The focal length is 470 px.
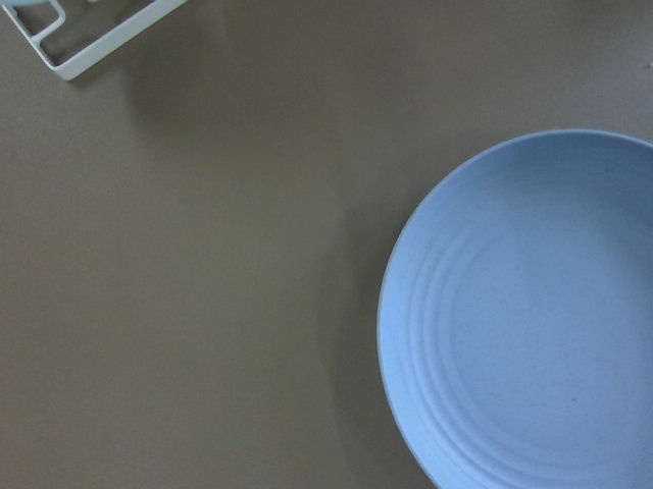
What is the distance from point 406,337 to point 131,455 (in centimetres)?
16.7

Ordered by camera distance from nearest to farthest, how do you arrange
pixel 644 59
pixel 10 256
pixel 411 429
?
pixel 411 429 → pixel 10 256 → pixel 644 59

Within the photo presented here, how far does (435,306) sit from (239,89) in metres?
0.18

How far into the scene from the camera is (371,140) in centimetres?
29.0

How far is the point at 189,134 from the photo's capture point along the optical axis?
0.943 feet

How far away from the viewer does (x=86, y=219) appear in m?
0.28

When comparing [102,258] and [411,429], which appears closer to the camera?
[411,429]

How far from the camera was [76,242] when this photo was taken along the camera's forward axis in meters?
0.28

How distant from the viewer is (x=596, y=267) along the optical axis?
0.28 metres

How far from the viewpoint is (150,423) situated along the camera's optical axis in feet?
0.87

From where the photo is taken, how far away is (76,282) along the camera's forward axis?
27.4 centimetres

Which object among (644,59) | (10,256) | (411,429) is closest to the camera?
(411,429)

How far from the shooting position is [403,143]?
290mm

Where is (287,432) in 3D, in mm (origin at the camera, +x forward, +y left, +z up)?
(266, 22, -104)

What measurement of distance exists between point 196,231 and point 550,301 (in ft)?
0.69

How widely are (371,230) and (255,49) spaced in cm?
13.5

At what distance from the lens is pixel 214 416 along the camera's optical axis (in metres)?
0.27

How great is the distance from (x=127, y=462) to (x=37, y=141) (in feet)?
0.64

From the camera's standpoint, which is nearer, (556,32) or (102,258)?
(102,258)

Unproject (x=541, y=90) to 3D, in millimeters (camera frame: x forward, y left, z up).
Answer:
(297, -134, 99)

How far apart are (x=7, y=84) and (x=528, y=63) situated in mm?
323

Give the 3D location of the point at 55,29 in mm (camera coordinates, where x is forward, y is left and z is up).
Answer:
(293, 168, 136)
